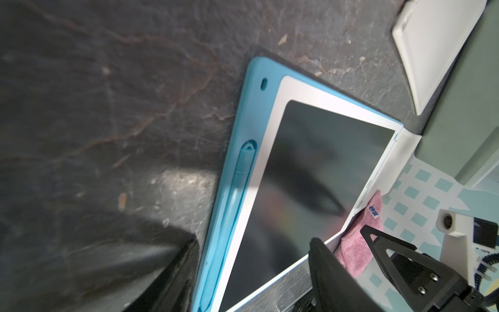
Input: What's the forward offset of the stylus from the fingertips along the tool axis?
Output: 1.7 cm
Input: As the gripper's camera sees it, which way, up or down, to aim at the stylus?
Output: Up
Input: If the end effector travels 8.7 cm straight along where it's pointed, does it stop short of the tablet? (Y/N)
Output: N
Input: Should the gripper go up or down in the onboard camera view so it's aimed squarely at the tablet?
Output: Up
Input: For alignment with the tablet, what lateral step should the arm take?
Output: 4.0 cm to the right
